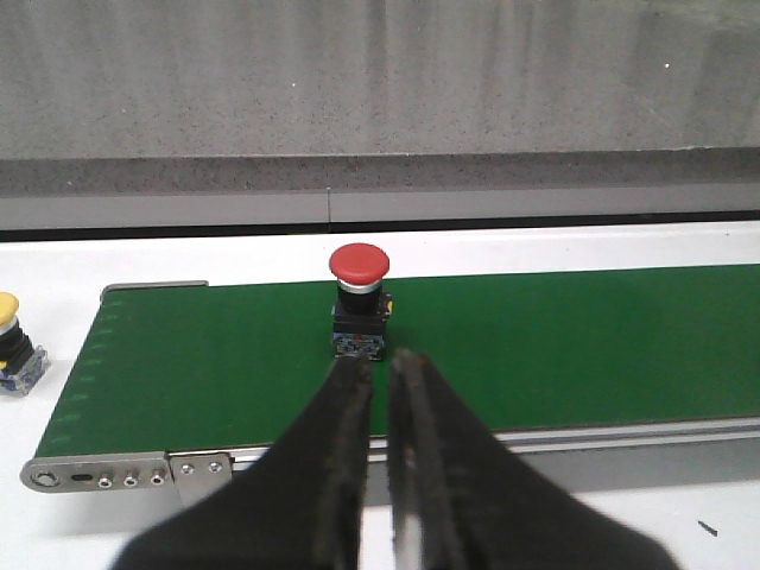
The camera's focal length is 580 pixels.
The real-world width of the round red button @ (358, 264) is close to 3.7 cm.
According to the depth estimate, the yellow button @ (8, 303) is 42.3 cm from the camera.
